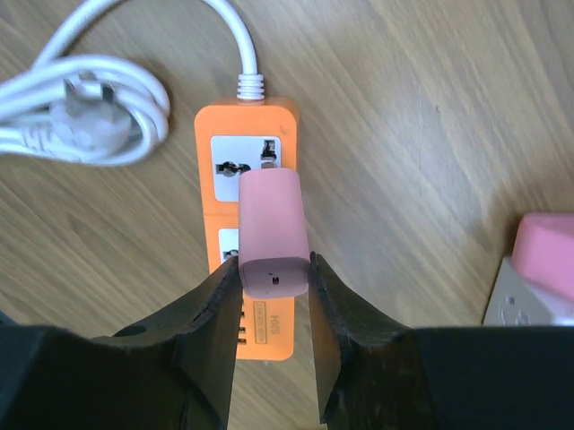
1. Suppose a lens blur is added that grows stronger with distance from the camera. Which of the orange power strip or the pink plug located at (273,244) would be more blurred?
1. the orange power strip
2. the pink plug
1
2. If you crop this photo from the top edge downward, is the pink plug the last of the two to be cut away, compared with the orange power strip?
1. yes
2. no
2
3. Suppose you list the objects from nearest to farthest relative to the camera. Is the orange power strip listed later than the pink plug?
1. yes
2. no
1
